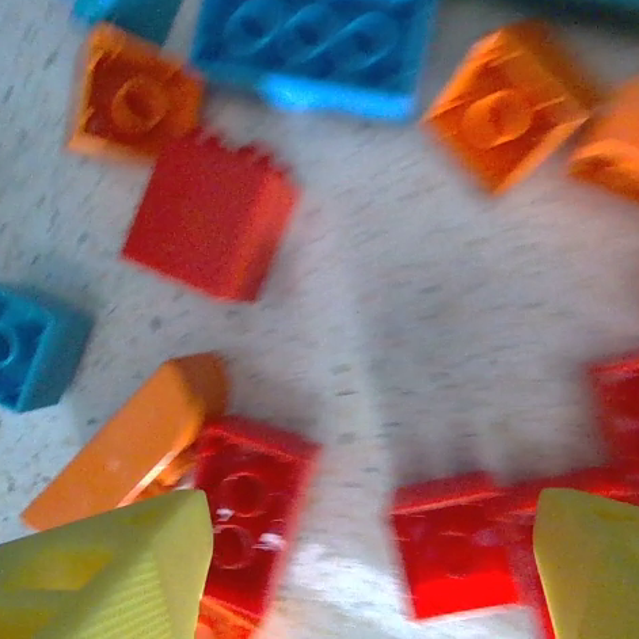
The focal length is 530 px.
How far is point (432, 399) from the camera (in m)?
0.165
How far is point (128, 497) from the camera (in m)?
0.142
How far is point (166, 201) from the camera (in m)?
0.141
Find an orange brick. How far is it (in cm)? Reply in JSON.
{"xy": [140, 99], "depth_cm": 15.4}
